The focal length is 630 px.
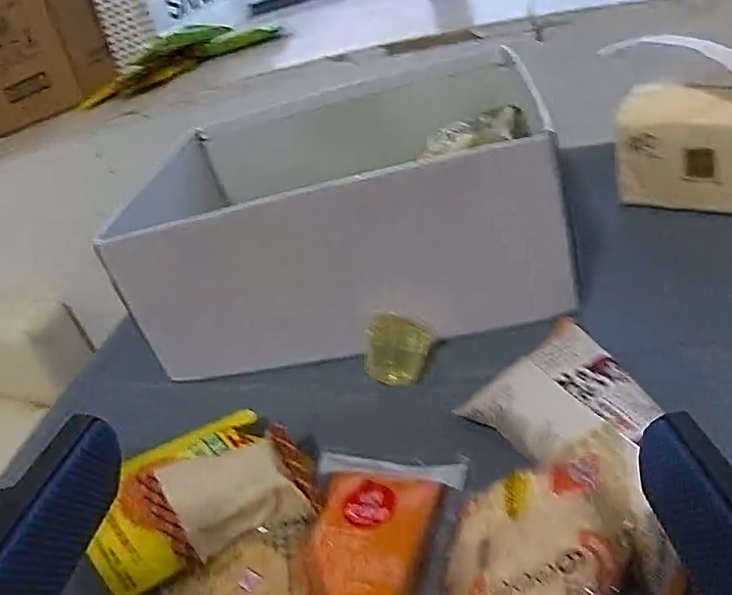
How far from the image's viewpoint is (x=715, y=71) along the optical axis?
35.3cm

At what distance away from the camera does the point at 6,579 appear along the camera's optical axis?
71mm

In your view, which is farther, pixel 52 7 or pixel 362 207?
pixel 52 7

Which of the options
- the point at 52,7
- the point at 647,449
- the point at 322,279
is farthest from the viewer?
the point at 52,7

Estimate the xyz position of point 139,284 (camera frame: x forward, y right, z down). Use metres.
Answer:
(0.389, -0.146, -0.006)

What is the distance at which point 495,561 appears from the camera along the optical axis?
220mm

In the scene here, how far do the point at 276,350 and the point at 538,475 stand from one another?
220mm

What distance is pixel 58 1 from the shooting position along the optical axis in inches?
31.19

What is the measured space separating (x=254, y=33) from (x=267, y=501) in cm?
66.2

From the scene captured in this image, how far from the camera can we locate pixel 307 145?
537 mm

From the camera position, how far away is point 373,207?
1.122 feet

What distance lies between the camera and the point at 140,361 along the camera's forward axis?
1.556 ft

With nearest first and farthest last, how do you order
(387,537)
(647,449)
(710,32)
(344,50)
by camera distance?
(647,449) → (387,537) → (710,32) → (344,50)

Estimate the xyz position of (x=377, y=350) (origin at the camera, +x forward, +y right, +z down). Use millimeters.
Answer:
(376, 7, 32)

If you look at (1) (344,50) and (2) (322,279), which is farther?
(1) (344,50)

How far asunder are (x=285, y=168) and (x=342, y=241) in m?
0.220

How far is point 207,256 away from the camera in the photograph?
1.216ft

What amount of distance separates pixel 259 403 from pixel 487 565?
0.693 ft

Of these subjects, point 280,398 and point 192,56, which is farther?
point 192,56

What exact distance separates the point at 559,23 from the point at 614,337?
30.8 centimetres

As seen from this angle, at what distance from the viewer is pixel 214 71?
0.716m

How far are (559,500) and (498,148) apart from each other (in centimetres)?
18.3

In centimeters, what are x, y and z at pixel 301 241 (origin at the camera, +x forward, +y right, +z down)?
(35.9, -3.7, -3.2)
